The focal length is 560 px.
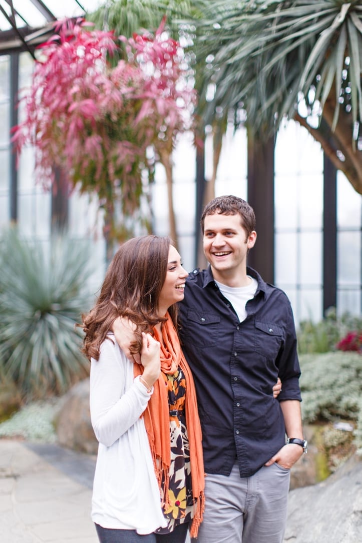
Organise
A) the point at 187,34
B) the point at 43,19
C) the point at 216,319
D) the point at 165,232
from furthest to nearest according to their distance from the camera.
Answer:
1. the point at 165,232
2. the point at 43,19
3. the point at 187,34
4. the point at 216,319

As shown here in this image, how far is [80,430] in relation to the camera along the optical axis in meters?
5.20

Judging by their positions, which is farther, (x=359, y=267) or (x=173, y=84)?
(x=359, y=267)

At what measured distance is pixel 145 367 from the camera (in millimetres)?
1716

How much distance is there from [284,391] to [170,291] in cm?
68

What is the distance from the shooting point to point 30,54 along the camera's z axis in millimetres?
5324

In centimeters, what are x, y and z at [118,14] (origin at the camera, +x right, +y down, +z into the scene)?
(-53, -218, 478)

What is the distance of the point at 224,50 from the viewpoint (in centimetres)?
393

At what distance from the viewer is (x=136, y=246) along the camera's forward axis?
1850 mm

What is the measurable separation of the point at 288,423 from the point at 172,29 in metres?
3.52

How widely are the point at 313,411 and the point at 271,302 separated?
220cm

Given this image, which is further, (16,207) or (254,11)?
(16,207)

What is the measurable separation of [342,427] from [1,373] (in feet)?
12.9

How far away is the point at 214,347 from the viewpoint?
6.57 feet

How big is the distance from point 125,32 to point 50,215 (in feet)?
14.4

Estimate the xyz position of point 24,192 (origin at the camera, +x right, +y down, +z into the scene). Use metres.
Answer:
(-2.49, -1.26, 8.98)

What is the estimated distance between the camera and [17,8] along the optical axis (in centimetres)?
630

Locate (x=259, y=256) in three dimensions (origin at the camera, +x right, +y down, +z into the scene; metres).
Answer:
(1.02, -0.19, 7.29)

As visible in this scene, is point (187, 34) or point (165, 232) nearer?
point (187, 34)

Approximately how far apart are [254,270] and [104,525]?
112 centimetres

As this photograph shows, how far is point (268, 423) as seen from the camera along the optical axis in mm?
2033

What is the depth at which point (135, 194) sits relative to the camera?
213 inches

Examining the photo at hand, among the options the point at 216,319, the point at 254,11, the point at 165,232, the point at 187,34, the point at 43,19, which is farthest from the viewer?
the point at 165,232
